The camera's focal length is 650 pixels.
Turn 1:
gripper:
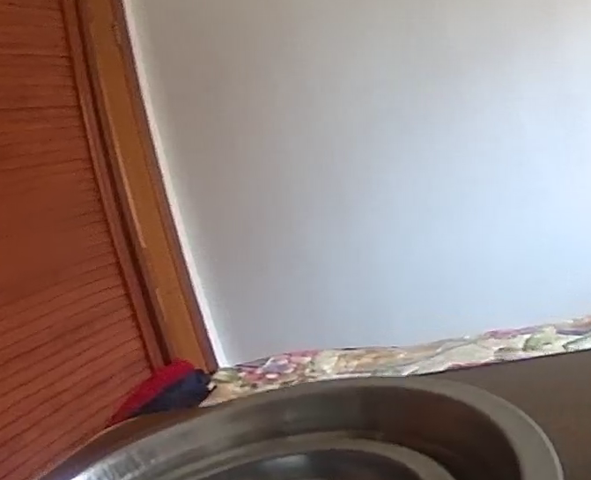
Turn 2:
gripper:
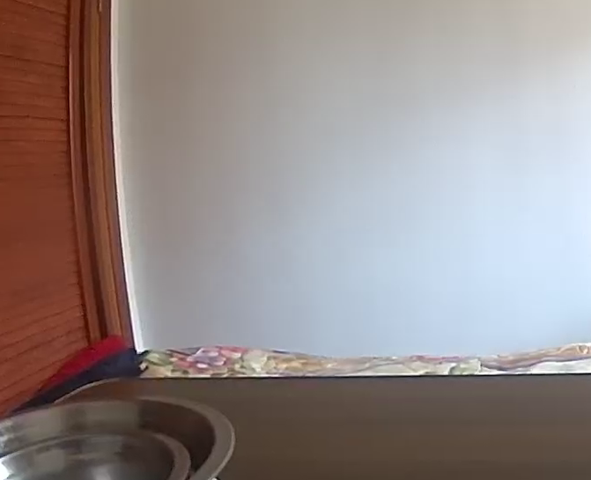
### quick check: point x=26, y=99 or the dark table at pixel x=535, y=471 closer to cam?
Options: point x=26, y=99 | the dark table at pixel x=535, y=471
the dark table at pixel x=535, y=471

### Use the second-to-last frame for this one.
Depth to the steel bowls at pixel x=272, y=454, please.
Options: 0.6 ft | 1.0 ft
0.6 ft

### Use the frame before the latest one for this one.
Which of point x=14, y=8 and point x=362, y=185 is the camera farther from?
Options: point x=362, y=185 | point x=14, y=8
point x=362, y=185

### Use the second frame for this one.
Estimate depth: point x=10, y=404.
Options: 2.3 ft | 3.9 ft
3.9 ft

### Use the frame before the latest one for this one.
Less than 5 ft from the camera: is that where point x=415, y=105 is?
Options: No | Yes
No

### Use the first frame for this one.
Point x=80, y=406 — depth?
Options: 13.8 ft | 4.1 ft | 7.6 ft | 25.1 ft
4.1 ft

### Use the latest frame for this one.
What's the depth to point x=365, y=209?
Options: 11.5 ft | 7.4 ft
7.4 ft

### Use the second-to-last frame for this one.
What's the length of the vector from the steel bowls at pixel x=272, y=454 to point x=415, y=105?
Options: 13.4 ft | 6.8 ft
6.8 ft

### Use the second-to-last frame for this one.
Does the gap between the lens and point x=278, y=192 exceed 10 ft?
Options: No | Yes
No

